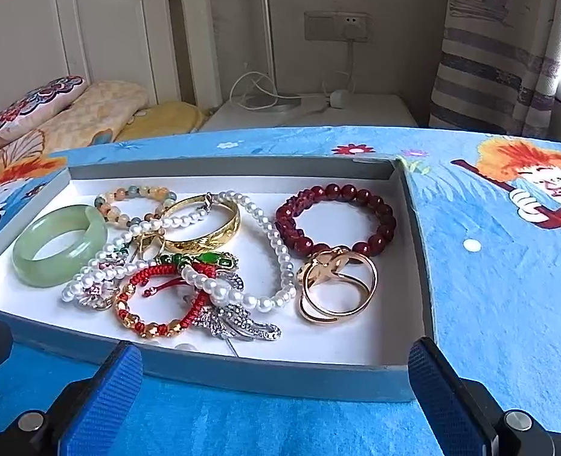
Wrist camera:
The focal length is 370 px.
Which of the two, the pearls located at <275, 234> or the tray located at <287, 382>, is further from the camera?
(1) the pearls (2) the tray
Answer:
1
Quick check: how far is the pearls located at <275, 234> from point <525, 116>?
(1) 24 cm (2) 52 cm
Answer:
2
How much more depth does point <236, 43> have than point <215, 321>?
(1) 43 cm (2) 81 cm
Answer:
2
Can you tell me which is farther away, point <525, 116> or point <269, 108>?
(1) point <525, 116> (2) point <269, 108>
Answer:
2
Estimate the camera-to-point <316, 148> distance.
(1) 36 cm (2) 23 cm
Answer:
1
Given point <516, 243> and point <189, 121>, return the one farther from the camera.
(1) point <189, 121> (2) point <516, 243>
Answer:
1
